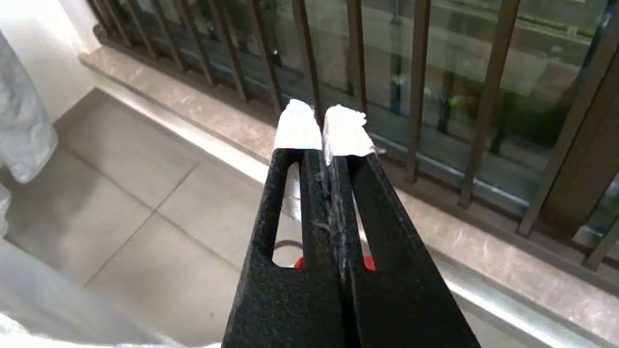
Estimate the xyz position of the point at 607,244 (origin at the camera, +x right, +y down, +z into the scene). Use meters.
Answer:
(0.511, 0.120, 0.872)

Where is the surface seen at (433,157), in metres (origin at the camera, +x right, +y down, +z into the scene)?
(0.268, -0.038, 1.076)

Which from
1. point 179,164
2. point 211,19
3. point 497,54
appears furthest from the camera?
point 179,164

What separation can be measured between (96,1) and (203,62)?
48.8 centimetres

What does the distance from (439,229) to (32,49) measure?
138.5 centimetres

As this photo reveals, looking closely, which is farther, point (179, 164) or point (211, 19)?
point (179, 164)

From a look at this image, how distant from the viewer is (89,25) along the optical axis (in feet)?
5.22

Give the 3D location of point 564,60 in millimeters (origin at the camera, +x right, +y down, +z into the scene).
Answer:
(368, -165, 711)

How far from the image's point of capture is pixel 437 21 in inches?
30.91

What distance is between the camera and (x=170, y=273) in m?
1.43

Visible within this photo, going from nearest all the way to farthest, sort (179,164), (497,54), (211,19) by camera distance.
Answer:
(497,54) < (211,19) < (179,164)

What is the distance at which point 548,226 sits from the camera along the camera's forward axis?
980mm

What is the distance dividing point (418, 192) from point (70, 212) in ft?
3.81

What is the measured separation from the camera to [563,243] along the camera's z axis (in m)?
0.97

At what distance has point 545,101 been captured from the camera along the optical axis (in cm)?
78.2

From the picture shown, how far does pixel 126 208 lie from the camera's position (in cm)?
158.3

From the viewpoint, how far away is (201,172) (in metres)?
1.63

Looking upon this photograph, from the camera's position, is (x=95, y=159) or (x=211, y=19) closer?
(x=211, y=19)

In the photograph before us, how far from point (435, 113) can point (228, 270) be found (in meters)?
0.77

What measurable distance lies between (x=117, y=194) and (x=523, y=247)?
1244 mm

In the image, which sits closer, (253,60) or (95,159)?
(253,60)

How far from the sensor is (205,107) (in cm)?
141.9

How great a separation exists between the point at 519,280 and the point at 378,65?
501 millimetres
